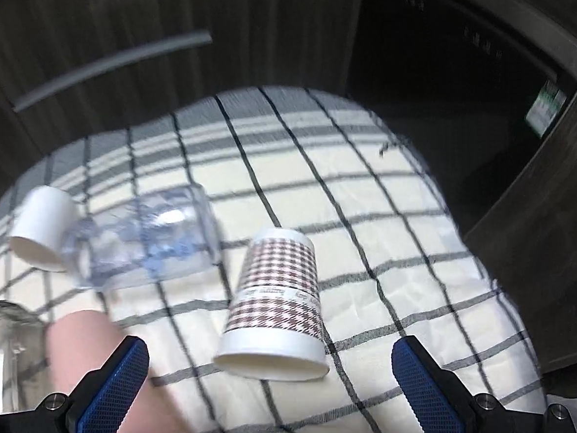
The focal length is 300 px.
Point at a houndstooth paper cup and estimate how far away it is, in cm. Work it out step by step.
Pixel: (276, 308)
Endpoints: (235, 293), (322, 320)
Span in pixels = √((322 − 235)² + (320 − 293)²) = 91 px
Actual span ≈ 5.6 cm
Depth = focal length × actual span ÷ span in pixels = 300 × 5.6 ÷ 91 = 18.5 cm
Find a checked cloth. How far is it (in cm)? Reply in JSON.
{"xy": [372, 235], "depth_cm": 26.6}
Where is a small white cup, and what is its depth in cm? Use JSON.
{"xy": [43, 230], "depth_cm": 20.5}
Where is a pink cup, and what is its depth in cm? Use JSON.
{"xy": [87, 353], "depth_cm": 15.8}
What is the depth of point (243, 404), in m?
0.201
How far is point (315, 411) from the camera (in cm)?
19.8
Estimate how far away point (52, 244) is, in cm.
21.1
